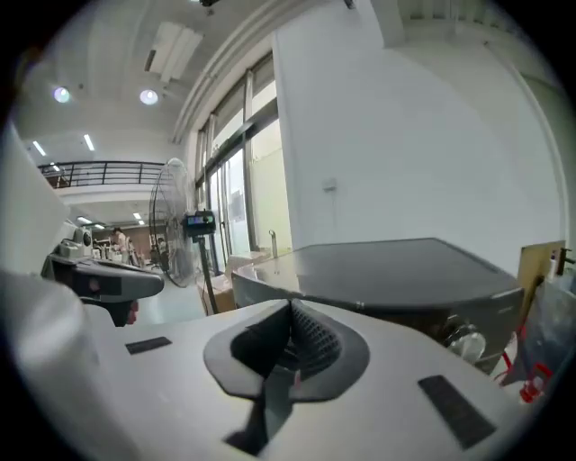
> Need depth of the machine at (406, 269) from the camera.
Somewhere near 0.21 meters.
